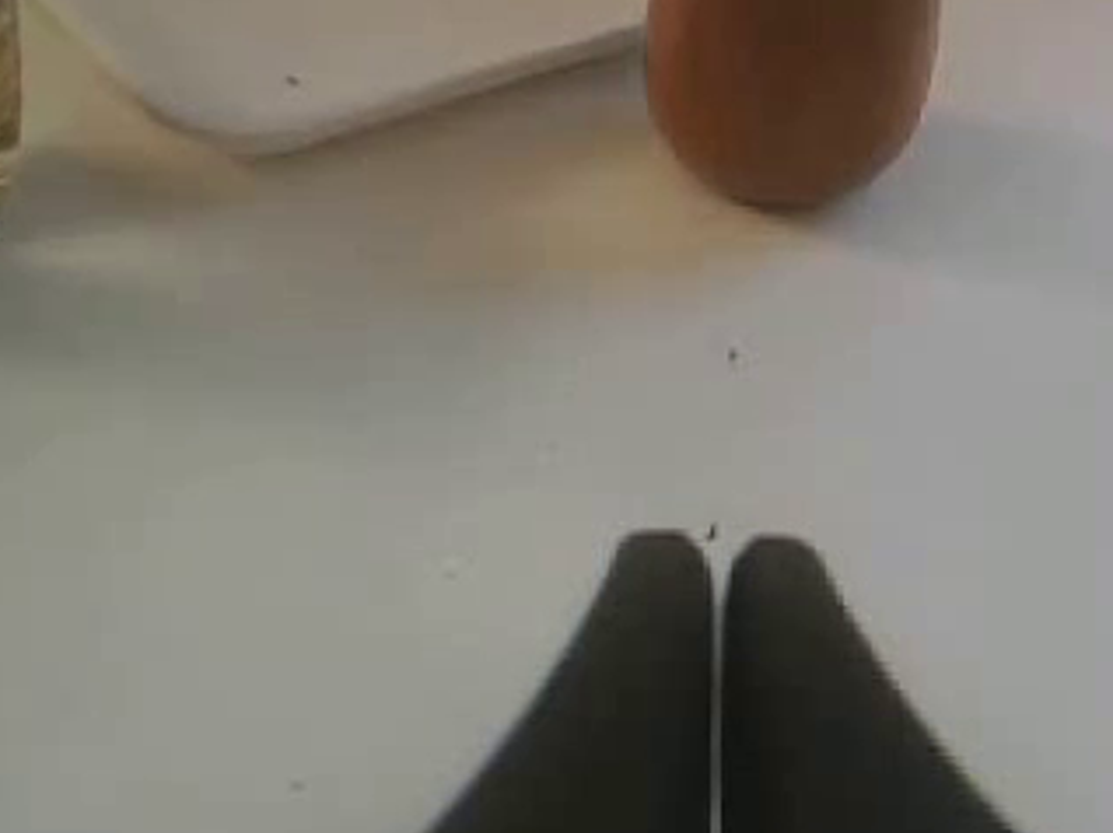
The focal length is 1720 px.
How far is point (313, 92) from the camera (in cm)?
46.8
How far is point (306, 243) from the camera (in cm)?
41.4
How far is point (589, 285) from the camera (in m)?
0.411
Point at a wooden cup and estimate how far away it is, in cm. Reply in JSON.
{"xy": [789, 19], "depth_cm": 40.0}
